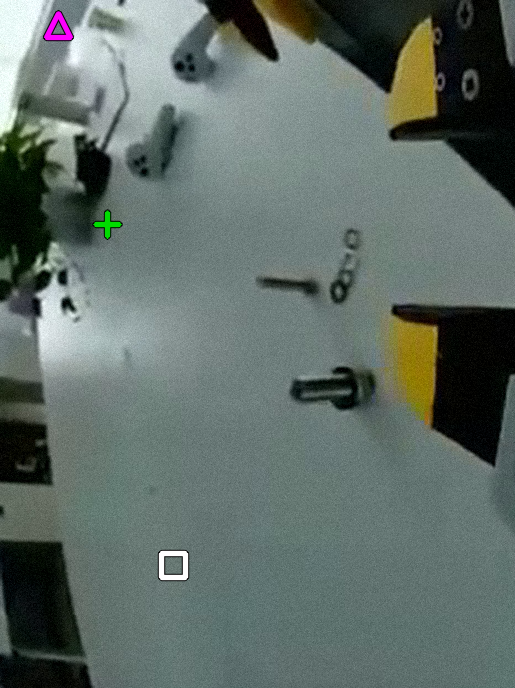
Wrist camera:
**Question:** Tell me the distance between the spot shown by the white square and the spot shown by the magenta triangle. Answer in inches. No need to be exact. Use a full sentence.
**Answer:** A straight line from the spot shown by the white square to the spot shown by the magenta triangle would be 104 in long.

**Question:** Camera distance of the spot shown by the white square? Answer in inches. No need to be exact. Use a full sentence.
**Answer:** The spot shown by the white square sits 24 in from the camera.

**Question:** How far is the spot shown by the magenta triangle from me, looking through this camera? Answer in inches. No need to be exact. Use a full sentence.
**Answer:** From where the picture was taken, the spot shown by the magenta triangle is about 78 in away.

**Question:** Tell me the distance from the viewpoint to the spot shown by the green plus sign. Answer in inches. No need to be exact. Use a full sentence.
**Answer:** The spot shown by the green plus sign lies at roughly 37 in from the camera.

